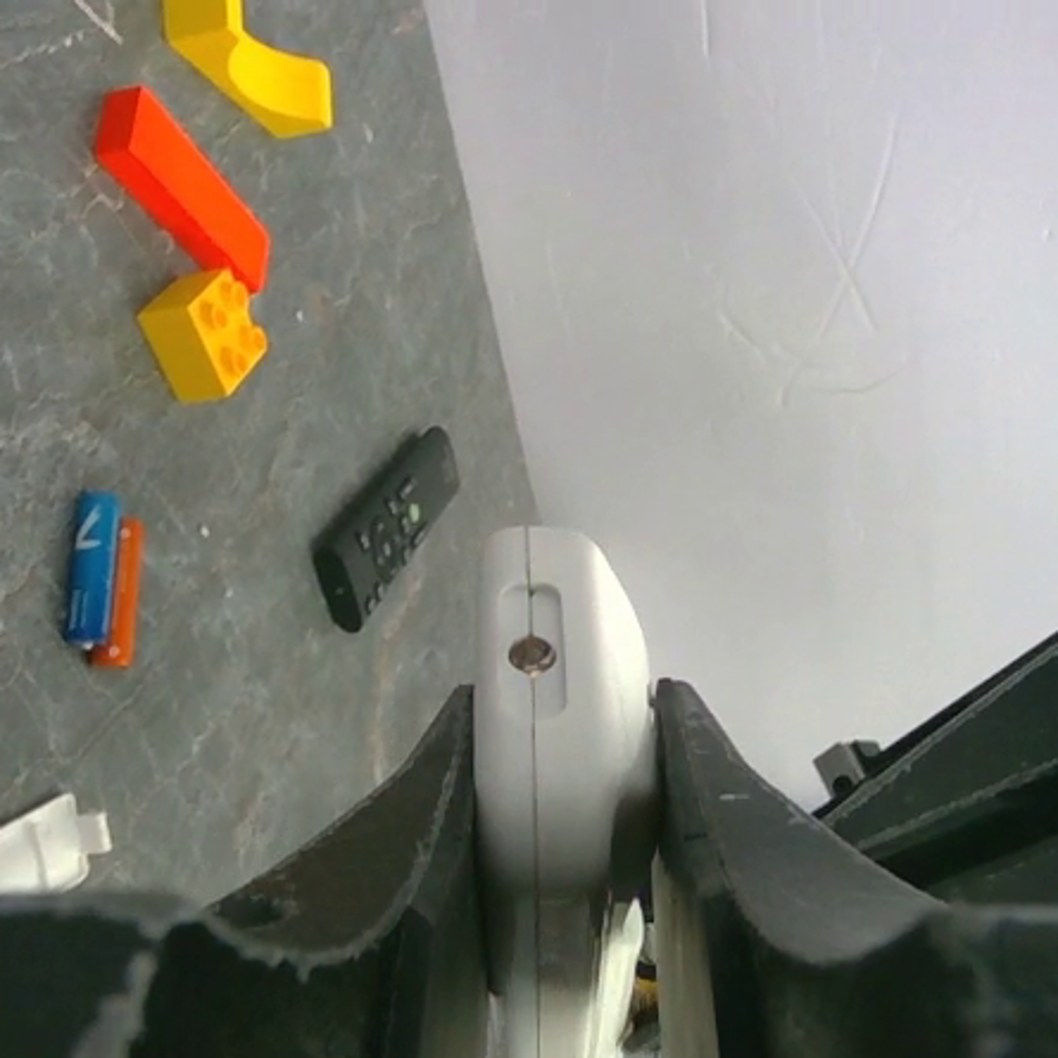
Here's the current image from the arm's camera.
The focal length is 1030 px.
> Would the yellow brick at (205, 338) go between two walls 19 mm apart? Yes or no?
no
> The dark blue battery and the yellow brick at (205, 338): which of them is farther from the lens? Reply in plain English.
The yellow brick sits farther back.
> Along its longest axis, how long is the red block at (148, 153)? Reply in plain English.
Around 74 mm, longest side.
